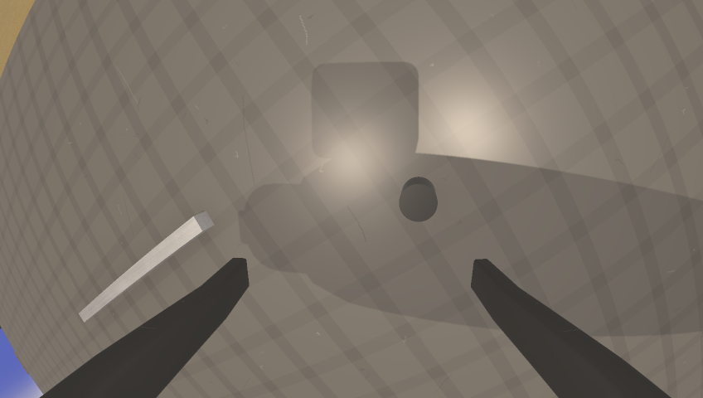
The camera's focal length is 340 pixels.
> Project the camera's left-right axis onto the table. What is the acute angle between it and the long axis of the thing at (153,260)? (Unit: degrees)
32
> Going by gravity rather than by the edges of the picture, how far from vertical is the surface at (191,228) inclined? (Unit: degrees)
90
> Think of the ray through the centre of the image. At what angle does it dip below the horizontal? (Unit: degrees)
73
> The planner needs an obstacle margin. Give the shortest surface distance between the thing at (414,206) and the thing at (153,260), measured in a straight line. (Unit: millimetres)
114
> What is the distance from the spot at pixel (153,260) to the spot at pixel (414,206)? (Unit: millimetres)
173
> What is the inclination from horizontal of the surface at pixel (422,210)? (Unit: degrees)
0
